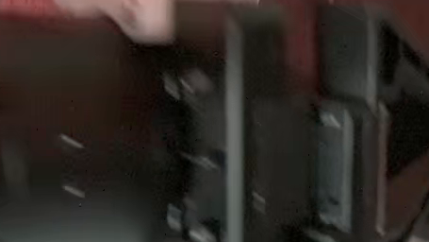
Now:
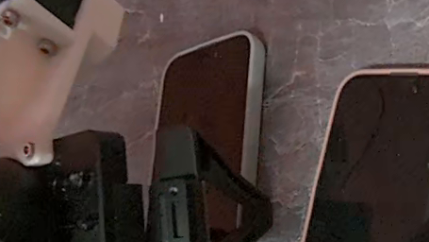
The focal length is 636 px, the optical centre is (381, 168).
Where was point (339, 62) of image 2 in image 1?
out of view
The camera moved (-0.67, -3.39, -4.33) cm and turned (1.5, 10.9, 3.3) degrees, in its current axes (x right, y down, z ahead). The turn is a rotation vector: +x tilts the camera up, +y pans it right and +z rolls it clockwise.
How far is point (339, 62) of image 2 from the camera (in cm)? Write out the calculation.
Same point in image 1: out of view, so can't triangulate
Depth by eye ≈ 32.7 cm
